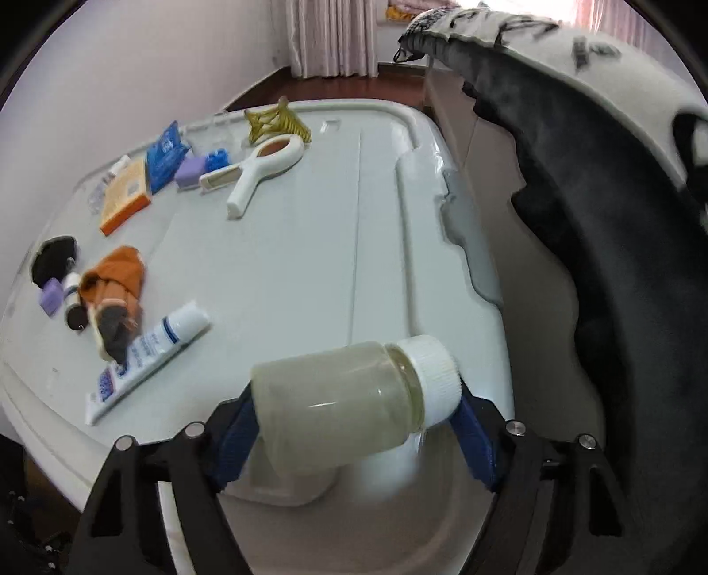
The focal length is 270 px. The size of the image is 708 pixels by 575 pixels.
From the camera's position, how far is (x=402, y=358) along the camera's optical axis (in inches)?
3.66

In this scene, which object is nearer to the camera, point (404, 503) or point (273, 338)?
point (404, 503)

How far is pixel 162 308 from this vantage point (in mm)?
143

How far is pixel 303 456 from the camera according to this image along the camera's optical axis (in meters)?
0.077

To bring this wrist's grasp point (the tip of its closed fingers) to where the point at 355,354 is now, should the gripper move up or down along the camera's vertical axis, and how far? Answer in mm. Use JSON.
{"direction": "up", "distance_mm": 20}

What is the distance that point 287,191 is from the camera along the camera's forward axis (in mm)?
190

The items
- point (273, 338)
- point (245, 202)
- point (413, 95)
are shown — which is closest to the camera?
point (273, 338)

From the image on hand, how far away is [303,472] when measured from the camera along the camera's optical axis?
3.16 inches

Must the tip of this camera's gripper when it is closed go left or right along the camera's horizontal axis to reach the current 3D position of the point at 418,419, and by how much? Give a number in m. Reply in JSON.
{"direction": "right", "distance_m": 0.020}

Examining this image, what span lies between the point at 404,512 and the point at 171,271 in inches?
7.94

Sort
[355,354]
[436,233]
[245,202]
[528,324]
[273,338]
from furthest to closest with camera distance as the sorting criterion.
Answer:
[528,324]
[245,202]
[436,233]
[273,338]
[355,354]

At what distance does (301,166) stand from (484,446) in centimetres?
22.8

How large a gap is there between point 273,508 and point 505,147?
1.446ft

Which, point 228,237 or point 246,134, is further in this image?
point 246,134

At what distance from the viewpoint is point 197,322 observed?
0.414ft

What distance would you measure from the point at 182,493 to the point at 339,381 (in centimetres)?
5.9

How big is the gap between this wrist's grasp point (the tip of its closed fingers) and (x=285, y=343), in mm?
41

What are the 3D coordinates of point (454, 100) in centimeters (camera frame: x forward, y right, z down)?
(54.3, 26.0, -55.3)

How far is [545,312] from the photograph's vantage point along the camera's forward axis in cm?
20.7

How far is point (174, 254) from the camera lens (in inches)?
6.51

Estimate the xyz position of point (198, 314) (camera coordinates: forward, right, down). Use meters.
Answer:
(0.127, -0.084, 0.004)

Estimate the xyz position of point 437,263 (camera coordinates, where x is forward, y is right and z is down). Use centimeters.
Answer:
(14.5, 4.4, -2.4)

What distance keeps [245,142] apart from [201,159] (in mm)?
56

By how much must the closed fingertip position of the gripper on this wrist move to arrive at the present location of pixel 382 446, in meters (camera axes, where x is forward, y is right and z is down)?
(-0.045, 0.008, 0.012)

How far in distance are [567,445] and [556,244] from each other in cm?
16.4

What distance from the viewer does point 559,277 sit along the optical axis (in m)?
0.185
